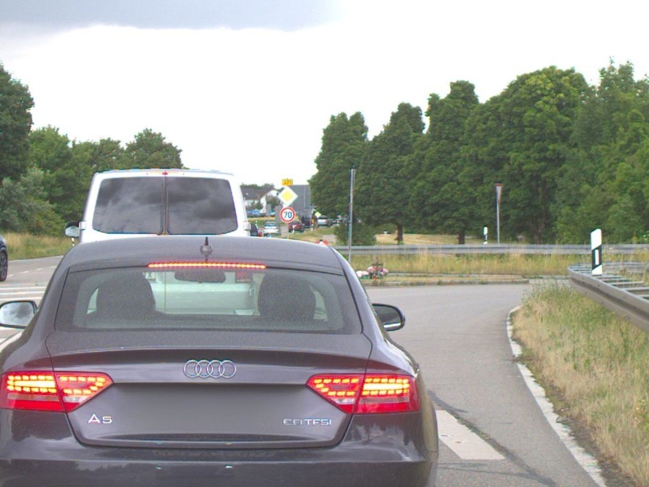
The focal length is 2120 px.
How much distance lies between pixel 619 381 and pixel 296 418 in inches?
370

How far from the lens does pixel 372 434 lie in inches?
297

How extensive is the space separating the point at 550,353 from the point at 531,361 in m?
0.37

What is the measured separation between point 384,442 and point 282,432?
37 centimetres

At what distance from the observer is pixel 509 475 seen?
12411 mm

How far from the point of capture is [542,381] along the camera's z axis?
63.0 feet

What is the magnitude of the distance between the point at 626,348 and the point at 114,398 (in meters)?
13.5

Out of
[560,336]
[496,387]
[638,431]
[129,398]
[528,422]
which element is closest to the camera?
[129,398]

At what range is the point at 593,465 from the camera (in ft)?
42.8

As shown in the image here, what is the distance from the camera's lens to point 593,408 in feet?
52.4

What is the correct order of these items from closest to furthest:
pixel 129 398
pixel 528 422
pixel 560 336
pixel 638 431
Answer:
pixel 129 398, pixel 638 431, pixel 528 422, pixel 560 336

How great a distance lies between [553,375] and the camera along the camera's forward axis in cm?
1972

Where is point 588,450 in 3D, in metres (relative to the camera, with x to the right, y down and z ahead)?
(1.72, 1.33, 13.86)

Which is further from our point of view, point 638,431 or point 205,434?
point 638,431

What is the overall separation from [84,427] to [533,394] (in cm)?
1060

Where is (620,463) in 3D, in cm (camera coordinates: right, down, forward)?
(179, 132, 1290)

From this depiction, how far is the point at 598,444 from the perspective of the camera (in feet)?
46.0

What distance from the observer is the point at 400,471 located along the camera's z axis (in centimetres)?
749

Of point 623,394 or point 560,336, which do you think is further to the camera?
point 560,336

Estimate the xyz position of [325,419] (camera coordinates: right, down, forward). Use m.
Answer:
(0.00, 0.63, 7.56)

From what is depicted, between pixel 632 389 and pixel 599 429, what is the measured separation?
4.05ft

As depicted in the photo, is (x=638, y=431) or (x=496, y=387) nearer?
(x=638, y=431)

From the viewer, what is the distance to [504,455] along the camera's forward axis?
13.5 meters
